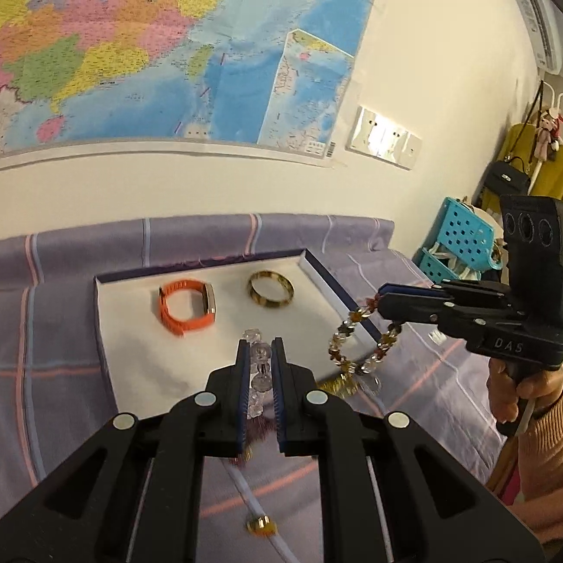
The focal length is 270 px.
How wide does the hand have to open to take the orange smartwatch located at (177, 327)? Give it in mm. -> 60
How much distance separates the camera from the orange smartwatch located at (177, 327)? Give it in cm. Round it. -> 26
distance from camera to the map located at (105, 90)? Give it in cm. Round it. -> 20
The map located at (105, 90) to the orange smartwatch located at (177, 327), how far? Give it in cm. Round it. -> 28
